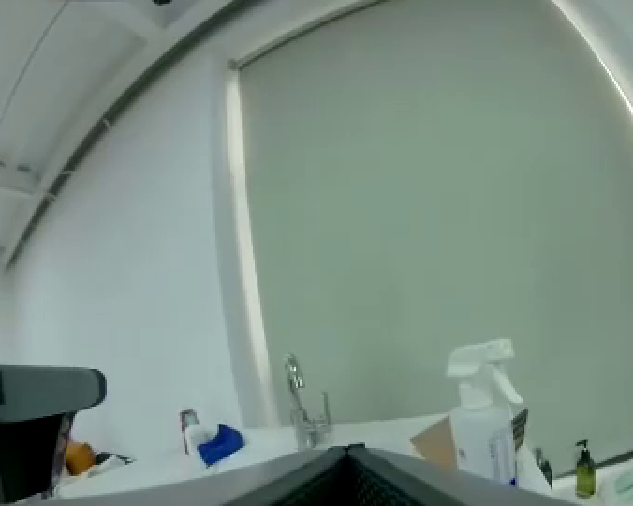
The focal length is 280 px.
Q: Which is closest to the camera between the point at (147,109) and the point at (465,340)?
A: The point at (465,340).
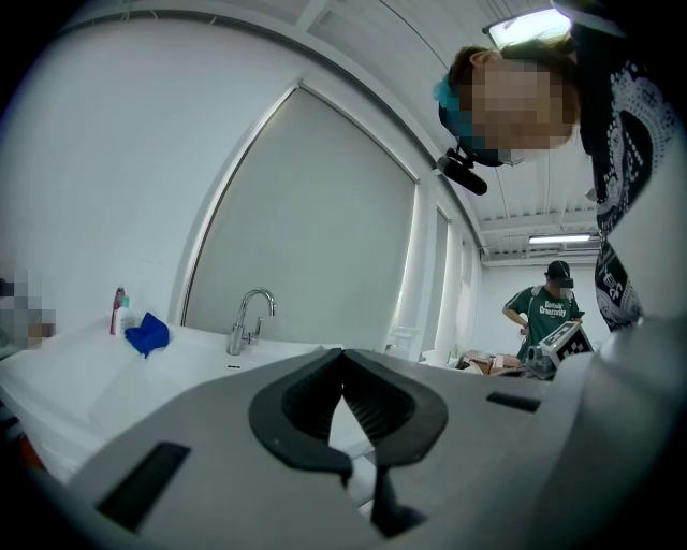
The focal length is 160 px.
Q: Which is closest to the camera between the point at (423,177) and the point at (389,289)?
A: The point at (389,289).
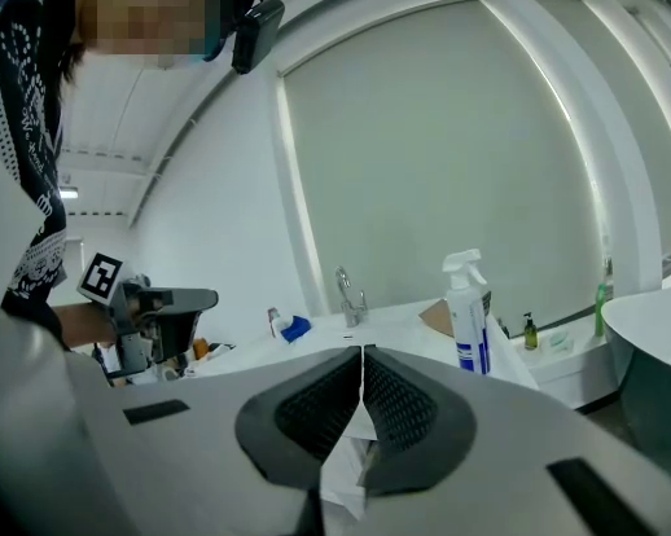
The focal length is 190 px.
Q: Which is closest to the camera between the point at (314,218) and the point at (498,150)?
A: The point at (498,150).
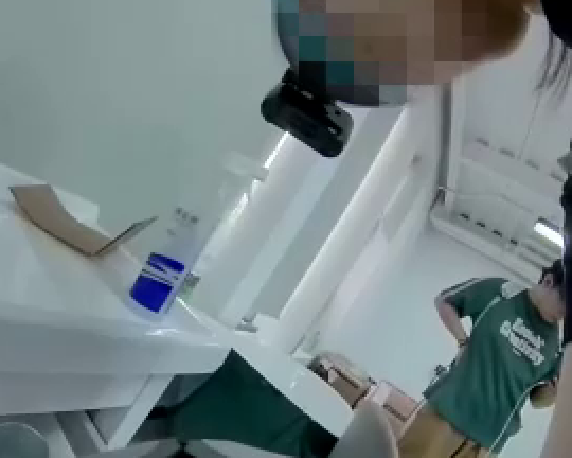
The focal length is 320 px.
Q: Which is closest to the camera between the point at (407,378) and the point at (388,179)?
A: The point at (388,179).
